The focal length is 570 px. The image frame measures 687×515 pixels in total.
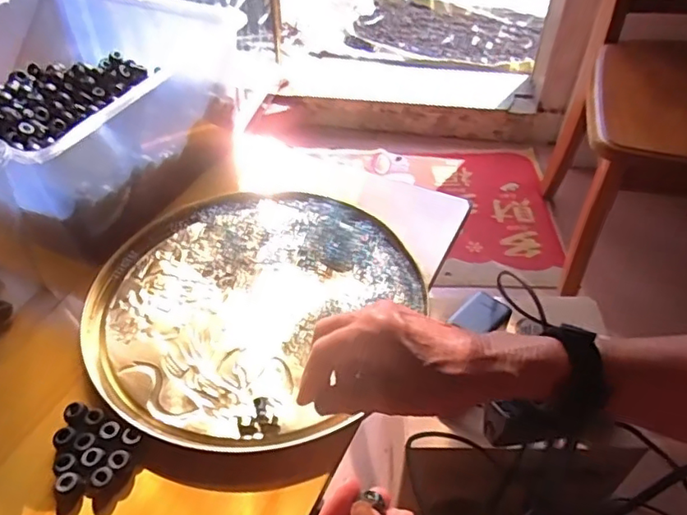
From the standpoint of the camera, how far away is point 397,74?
6.144 feet

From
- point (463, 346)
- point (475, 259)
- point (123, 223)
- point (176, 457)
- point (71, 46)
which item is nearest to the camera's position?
point (463, 346)

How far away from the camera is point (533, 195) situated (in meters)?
1.422

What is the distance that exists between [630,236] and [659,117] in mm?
430

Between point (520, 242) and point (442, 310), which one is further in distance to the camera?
point (520, 242)

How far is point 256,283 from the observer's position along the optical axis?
1.748 feet

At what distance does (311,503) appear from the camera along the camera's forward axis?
386 mm

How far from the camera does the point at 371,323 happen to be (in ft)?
1.146

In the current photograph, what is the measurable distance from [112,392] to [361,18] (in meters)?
2.096

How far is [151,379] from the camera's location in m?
0.456

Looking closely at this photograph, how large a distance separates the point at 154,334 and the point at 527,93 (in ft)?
4.573

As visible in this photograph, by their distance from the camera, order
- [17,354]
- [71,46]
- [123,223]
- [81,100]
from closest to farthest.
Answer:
1. [17,354]
2. [123,223]
3. [81,100]
4. [71,46]

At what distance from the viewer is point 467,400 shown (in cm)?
34.6

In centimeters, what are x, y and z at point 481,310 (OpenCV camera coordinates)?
(17.5, 6.9, 72.5)

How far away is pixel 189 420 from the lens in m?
0.428

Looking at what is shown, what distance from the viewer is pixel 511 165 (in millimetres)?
1531

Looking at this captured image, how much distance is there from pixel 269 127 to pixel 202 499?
1384 mm

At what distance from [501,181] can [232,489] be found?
124.2cm

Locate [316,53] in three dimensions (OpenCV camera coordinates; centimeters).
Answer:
(-9.5, -71.0, 206.3)

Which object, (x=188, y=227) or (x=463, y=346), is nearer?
(x=463, y=346)

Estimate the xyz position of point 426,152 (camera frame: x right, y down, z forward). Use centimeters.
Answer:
(22.4, -28.0, 157.1)

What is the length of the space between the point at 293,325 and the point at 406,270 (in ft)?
0.393

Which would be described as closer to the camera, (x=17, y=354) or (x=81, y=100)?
(x=17, y=354)
